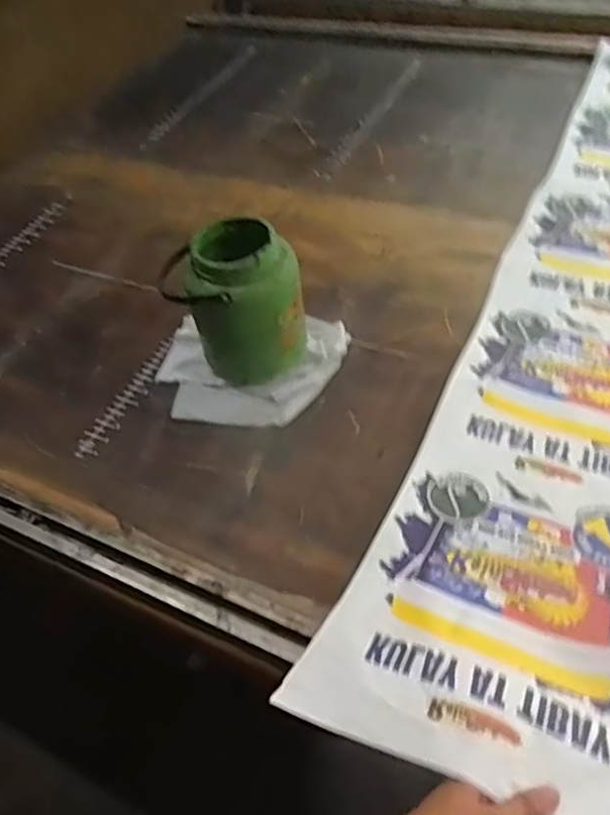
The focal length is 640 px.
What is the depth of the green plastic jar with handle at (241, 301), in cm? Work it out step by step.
Opposite edges: (199, 230), (292, 367)
True size ≈ 24.6 cm
Apparent size = √((292 − 199)² + (367 − 230)²) = 166 px
Distance from the camera = focal length × true size ÷ apparent size = 640 × 24.6 ÷ 166 = 94.8 cm
